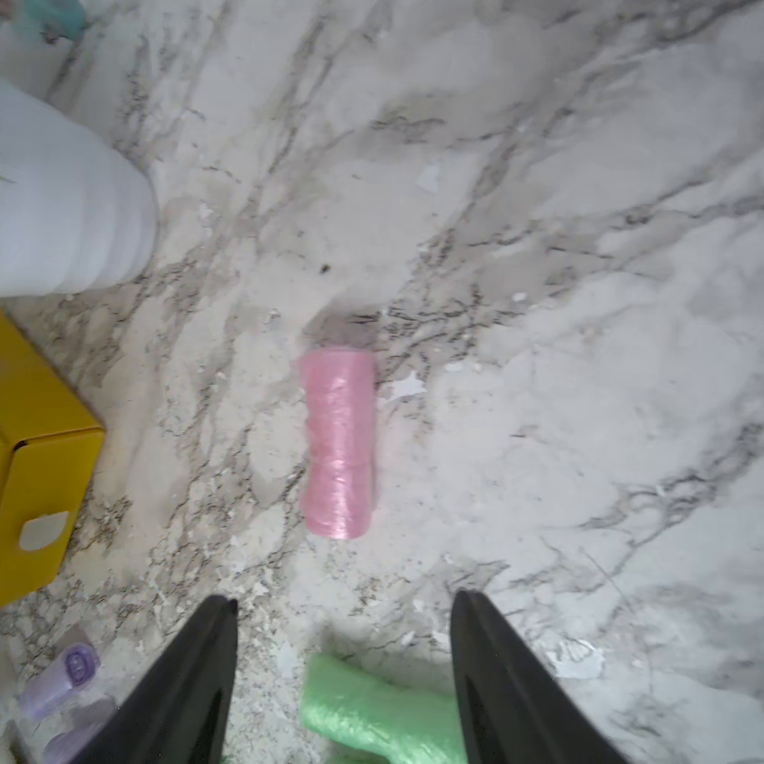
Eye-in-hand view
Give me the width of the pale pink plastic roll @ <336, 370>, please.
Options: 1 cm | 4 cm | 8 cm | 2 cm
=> 4 cm
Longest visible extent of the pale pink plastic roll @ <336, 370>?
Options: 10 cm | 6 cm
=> 10 cm
